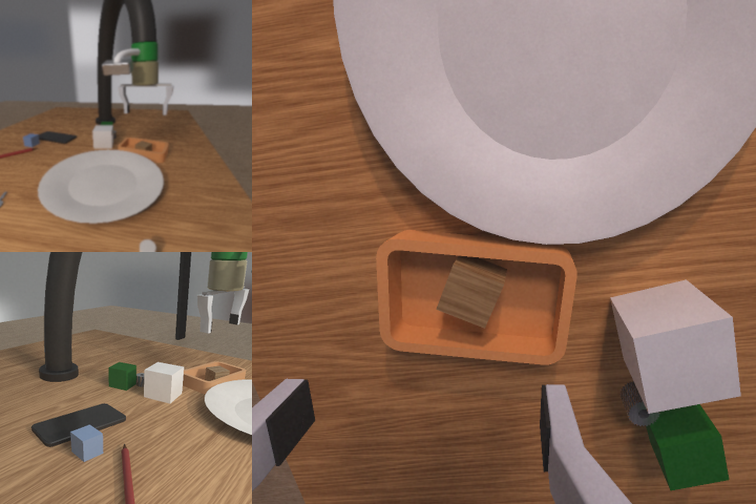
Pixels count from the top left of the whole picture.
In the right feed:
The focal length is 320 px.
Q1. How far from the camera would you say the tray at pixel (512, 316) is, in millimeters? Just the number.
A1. 253

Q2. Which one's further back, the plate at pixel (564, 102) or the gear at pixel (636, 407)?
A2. gear

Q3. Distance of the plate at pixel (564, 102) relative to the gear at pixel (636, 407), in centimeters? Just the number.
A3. 22.8

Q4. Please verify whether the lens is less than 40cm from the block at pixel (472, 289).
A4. Yep

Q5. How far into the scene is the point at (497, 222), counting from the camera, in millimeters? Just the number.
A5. 215

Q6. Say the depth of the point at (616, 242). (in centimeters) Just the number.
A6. 23.2

